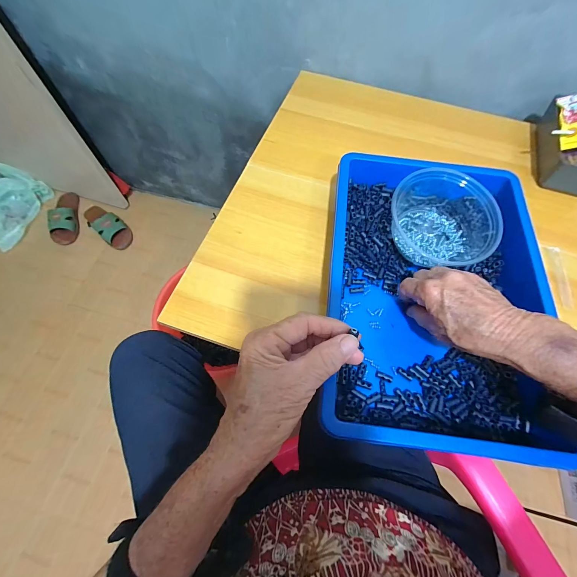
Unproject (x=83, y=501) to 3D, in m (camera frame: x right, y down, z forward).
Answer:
(-0.490, 0.514, 0.659)

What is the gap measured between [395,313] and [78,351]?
0.907m

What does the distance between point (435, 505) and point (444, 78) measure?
28.56 inches

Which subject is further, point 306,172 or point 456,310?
point 306,172

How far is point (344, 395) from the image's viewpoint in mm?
310

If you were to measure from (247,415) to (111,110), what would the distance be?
1.021 meters

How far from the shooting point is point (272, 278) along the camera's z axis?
0.396 meters

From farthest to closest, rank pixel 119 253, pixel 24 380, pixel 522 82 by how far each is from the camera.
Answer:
pixel 119 253
pixel 24 380
pixel 522 82

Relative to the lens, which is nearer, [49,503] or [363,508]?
[363,508]

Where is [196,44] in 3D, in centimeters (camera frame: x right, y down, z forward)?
(-19.5, -51.2, 63.7)

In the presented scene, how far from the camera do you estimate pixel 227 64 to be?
2.125 feet

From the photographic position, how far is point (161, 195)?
1.139 metres

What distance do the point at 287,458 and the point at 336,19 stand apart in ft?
2.595

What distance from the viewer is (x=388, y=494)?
1.094 ft

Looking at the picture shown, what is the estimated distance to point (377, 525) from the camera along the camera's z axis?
0.253 meters

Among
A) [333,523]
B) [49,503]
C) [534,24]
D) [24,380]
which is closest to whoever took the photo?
[333,523]

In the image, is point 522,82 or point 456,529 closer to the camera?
point 456,529

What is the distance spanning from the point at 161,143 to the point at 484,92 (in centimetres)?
84.7

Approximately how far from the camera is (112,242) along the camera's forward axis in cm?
98.7

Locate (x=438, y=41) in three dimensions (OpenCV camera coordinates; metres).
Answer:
(0.275, -0.446, 0.539)

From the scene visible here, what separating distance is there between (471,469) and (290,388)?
267mm

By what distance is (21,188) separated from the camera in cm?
106.2

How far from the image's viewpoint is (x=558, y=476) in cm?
69.5
